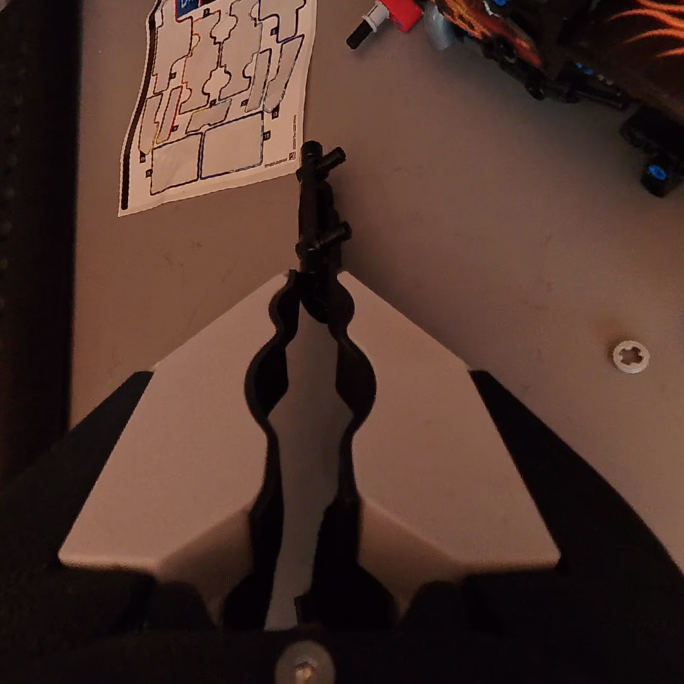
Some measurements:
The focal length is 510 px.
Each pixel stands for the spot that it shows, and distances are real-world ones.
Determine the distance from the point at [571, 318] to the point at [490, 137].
Roughly 6.4cm.

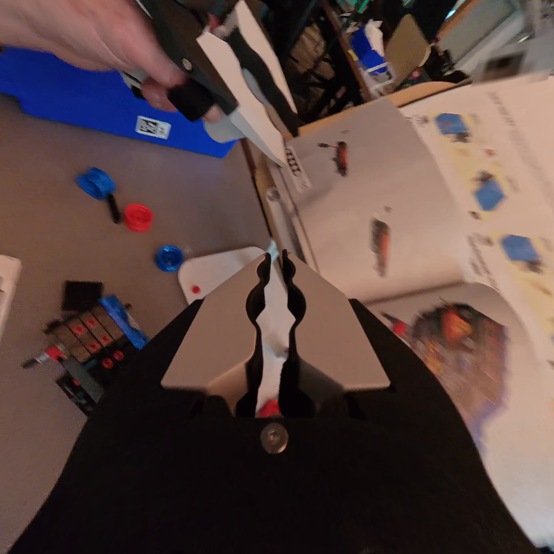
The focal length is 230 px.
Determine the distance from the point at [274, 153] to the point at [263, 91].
Roughly 5.8cm.

